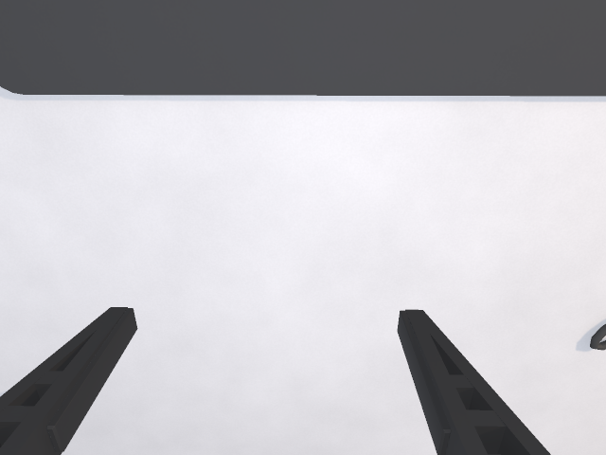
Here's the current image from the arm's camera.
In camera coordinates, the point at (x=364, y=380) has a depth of 195 millimeters.
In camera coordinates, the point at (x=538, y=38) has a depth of 129 millimeters.
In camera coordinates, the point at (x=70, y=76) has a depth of 137 millimeters.
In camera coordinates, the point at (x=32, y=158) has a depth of 151 millimeters.
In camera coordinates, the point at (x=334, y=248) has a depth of 165 millimeters.
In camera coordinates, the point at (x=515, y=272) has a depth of 168 millimeters.
